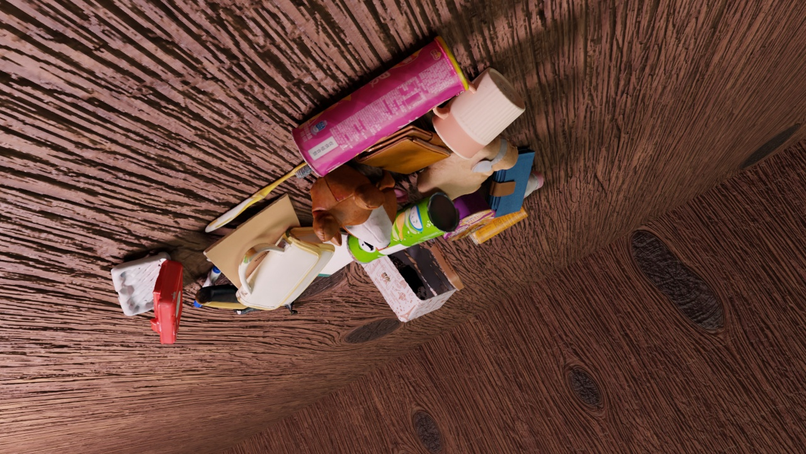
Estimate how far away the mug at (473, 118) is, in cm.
80.7
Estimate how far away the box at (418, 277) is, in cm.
115.3
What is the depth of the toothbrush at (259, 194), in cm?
81.4
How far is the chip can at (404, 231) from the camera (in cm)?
102.2
